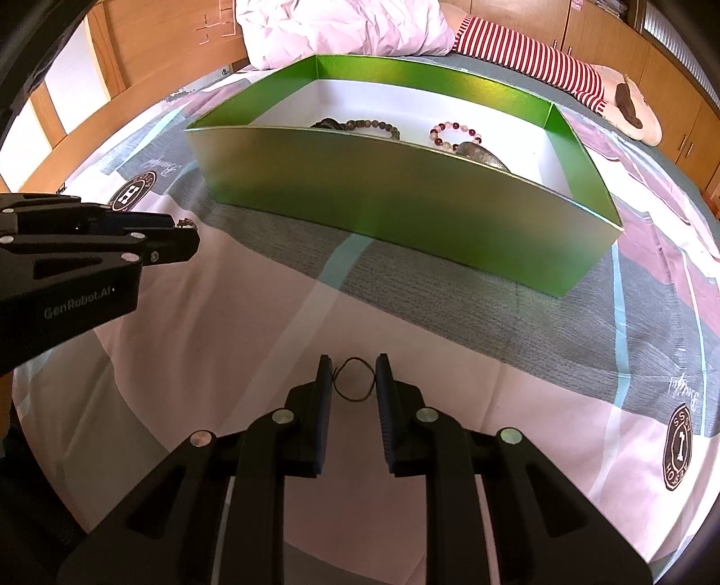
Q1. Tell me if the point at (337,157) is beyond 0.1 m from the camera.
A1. yes

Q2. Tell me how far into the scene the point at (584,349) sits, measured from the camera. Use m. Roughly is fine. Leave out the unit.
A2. 0.13

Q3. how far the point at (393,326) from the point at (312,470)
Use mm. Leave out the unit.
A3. 95

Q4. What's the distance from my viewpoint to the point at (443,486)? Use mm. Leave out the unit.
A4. 48

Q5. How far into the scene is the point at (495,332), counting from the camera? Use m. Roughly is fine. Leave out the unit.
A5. 0.14

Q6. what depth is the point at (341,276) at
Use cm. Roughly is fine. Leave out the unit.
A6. 16

